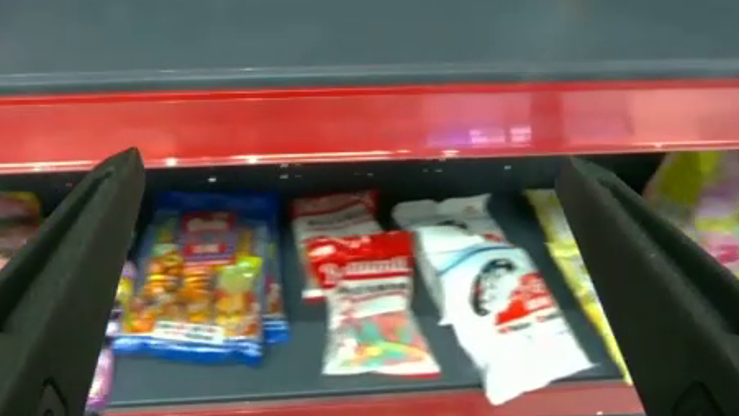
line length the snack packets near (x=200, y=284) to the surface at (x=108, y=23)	14.2 inches
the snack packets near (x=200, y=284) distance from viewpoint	23.9 inches
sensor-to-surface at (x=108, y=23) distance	12.2 inches
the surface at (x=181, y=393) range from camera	21.7 inches
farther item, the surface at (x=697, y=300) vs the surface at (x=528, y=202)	The surface at (x=528, y=202)
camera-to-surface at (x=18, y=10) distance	12.4 inches
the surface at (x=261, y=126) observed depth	11.0 inches
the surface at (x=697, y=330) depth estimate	3.4 inches
